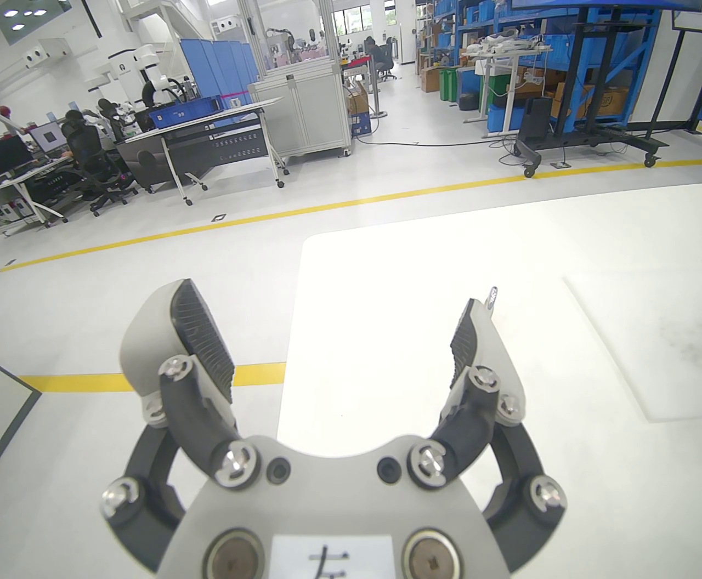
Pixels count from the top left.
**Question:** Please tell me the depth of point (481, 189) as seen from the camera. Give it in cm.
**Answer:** 184.9

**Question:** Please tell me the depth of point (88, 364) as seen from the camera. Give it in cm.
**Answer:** 133.9

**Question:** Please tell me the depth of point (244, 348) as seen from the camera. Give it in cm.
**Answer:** 123.6

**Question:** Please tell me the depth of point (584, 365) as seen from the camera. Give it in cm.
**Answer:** 26.4

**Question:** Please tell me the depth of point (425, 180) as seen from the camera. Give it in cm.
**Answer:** 210.1

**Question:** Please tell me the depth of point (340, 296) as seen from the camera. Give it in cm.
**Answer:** 39.3

